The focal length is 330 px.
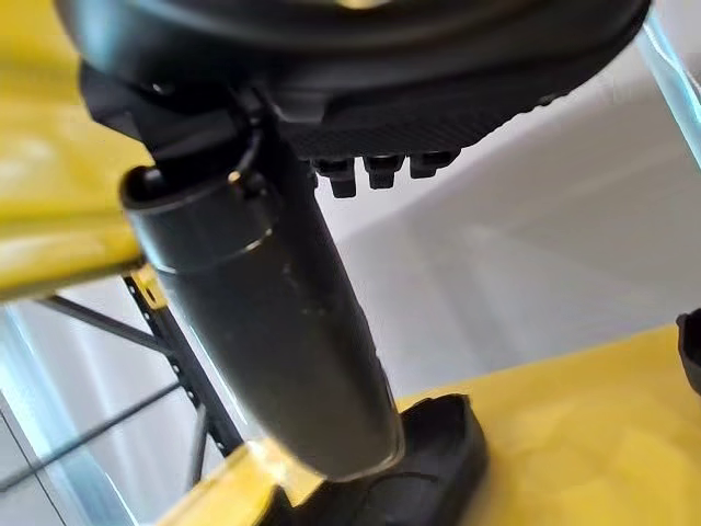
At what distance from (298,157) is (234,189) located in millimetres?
15

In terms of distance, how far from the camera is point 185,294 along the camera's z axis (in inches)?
2.81

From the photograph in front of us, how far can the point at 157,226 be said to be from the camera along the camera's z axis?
0.207 feet

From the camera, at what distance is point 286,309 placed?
7.6 cm

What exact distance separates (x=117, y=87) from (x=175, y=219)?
0.075 ft

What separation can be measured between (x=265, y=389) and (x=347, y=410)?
0.082ft

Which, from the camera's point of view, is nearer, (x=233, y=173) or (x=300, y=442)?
(x=233, y=173)

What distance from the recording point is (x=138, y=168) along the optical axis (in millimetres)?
64

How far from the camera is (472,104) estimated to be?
54mm

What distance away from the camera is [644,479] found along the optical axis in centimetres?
17.5

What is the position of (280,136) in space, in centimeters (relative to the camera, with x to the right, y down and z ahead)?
(-1.3, -2.6, 6.3)

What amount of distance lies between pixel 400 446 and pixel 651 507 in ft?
0.50

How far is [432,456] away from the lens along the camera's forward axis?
258 millimetres

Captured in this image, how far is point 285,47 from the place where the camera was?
0.164ft

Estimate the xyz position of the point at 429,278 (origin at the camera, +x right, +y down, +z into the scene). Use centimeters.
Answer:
(16.8, 1.2, 69.3)

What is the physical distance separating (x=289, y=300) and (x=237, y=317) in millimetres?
12

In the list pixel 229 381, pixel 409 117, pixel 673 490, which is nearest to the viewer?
pixel 409 117

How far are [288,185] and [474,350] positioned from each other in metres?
0.70

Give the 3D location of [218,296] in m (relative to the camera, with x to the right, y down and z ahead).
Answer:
(-0.029, 0.005, 0.072)

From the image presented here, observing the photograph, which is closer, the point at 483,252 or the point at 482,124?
the point at 482,124

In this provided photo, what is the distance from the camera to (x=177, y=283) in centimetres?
7.0

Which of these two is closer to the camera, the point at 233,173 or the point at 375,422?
the point at 233,173

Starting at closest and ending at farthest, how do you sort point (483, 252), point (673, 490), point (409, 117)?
point (409, 117), point (673, 490), point (483, 252)
